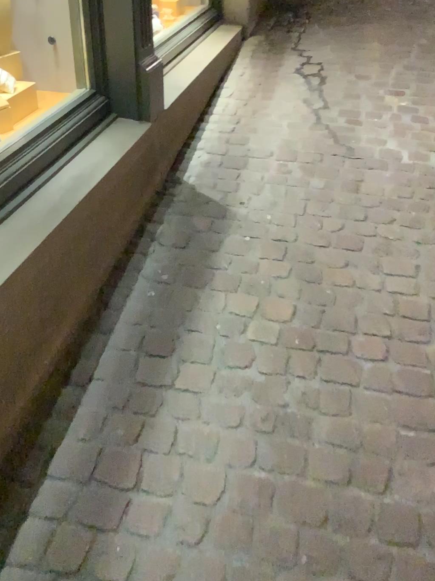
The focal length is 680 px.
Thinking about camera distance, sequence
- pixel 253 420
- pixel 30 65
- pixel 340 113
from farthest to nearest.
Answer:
pixel 340 113
pixel 30 65
pixel 253 420

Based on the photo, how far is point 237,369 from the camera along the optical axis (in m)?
1.79

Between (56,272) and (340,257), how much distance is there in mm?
928

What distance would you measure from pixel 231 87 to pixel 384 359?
6.64 ft

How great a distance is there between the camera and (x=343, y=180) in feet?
8.62

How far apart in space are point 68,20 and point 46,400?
4.32 ft

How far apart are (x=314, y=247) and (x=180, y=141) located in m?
0.86

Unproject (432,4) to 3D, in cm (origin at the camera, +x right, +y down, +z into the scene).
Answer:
(158, -209, 483)

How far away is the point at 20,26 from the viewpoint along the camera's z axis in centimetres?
236

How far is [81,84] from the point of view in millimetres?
2321

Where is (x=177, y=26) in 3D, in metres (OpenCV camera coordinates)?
(-0.20, -1.33, 3.36)

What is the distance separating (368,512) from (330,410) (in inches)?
11.4

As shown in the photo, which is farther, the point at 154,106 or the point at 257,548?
the point at 154,106

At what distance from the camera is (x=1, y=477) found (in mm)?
1524

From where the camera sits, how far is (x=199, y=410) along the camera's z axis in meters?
1.68

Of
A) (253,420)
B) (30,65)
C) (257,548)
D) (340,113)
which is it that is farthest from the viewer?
(340,113)

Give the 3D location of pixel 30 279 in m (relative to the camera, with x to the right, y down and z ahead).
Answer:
(-0.44, -0.03, 1.59)

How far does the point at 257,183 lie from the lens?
8.54 ft

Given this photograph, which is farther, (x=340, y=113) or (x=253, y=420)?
(x=340, y=113)

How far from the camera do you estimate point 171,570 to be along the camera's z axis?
135 cm

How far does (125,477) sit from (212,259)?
33.7 inches

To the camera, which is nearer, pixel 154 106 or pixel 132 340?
pixel 132 340

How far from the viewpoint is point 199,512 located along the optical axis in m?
1.45
